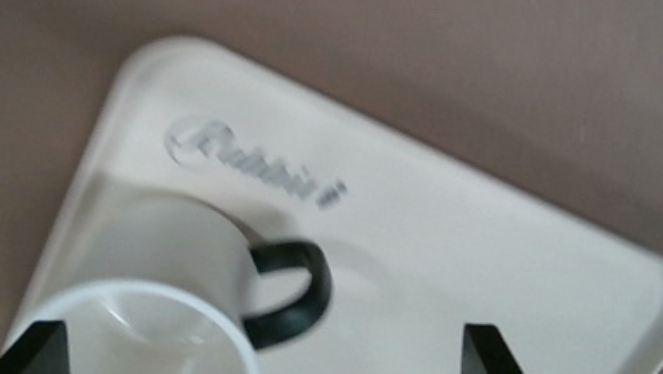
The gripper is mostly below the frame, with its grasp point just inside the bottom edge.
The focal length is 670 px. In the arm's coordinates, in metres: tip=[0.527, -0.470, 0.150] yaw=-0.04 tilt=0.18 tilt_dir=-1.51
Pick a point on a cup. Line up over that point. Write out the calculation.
Cup: pixel (155, 367)
Going straight down, the gripper lands at: (278, 152)
Gap right in the image ≈ -0.061 m
Gap up in the image ≈ -0.099 m
Image right, in the arm's axes = (cos(yaw), sin(yaw)) = (cos(-0.04), sin(-0.04)) = (0.999, -0.040)
Image up, in the arm's axes = (-sin(yaw), cos(yaw)) = (0.040, 0.999)
Move = gap right × image right + gap up × image up = -0.061 × (0.999, -0.040) + (-0.099) × (0.040, 0.999) = (-0.065, -0.096) m
New position = tip + move = (0.527, -0.470) + (-0.065, -0.096) = (0.462, -0.566) m
Length of the move = √((-0.065)² + (-0.096)²) = 0.116 m
Lined up to begin with (within 0.02 m)? 0.116 ≥ 0.02, so no
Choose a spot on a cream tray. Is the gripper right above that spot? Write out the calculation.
Cream tray: pixel (526, 255)
Going straight down, the gripper lands at: (278, 152)
Gap right in the image ≈ 0.121 m
Gap up in the image ≈ -0.058 m
Image right, in the arm's axes = (cos(yaw), sin(yaw)) = (cos(-0.04), sin(-0.04)) = (0.999, -0.040)
Image up, in the arm's axes = (-sin(yaw), cos(yaw)) = (0.040, 0.999)
Move = gap right × image right + gap up × image up = 0.121 × (0.999, -0.040) + (-0.058) × (0.040, 0.999) = (0.119, -0.063) m
New position = tip + move = (0.527, -0.470) + (0.119, -0.063) = (0.646, -0.533) m
Length of the move = √(0.119² + (-0.063)²) = 0.135 m
Lined up (within 0.02 m)? 0.135 ≥ 0.02, so no
